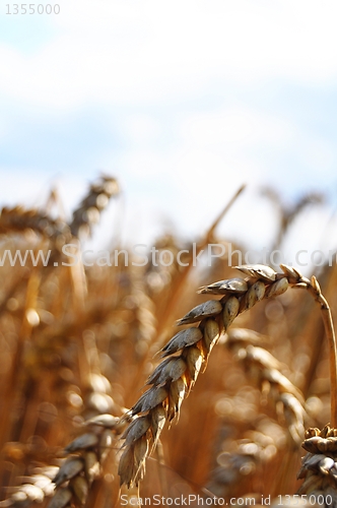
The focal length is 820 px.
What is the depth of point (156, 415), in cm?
24.9
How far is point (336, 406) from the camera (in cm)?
28.1
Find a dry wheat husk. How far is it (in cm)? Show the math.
Position in the image: (196, 359)
Edge pixels: (119, 472), (283, 265)
Size in pixels = √((283 - 119)² + (472 - 265)²) = 264 px
Actual size ≈ 8.2 cm
Depth = focal length × actual size / size in pixels = 820 × 8.2 / 264 = 25.5 cm
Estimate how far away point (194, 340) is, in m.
0.254
